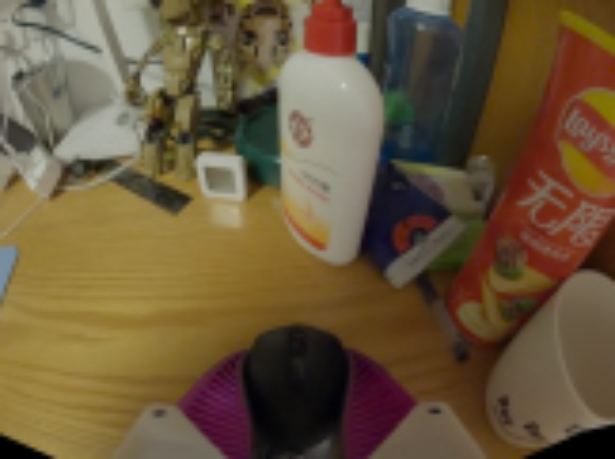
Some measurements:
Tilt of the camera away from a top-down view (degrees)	42
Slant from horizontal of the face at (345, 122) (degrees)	83
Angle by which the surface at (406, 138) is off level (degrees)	89
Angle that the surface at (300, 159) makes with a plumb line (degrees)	0
